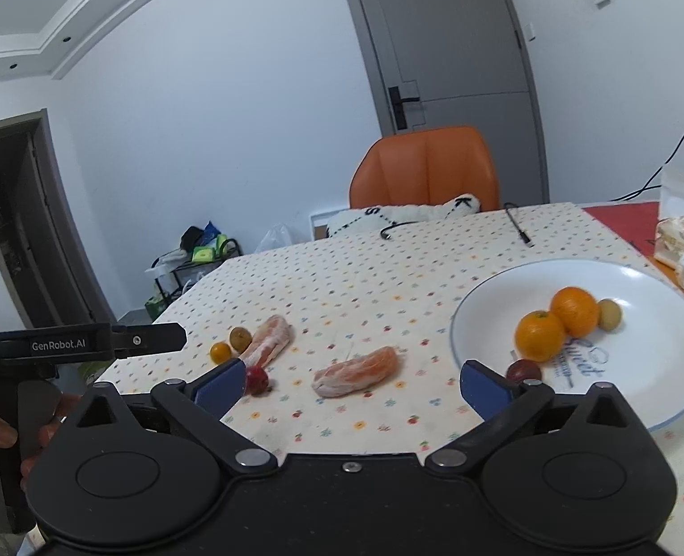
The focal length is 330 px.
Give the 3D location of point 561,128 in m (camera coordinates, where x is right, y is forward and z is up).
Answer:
(1.040, 1.229, 0.719)

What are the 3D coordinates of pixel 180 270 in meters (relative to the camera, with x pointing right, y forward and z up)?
(-1.070, 2.045, 0.054)

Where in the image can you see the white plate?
(633, 380)

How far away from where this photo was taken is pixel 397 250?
1.654 ft

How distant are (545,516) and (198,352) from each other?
15.46 inches

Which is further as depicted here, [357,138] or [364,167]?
[357,138]

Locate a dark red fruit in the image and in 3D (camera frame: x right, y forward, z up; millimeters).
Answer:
[524, 371], at (115, 184, -59)

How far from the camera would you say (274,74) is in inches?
62.57

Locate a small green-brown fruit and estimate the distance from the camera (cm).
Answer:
(609, 314), 20.0 cm

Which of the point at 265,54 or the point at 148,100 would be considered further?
the point at 148,100

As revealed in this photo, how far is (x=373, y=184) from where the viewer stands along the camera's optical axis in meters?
1.03

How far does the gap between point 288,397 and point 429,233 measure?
1.244ft

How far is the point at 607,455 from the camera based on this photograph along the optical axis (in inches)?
1.73

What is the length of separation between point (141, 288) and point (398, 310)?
2.65 metres

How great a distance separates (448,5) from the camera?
126.1 centimetres

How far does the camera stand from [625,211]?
42.9cm

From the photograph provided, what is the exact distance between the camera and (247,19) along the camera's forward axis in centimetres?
144.8

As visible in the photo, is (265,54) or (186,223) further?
(186,223)

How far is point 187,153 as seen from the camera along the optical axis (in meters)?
1.86

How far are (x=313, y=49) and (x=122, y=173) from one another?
1586mm
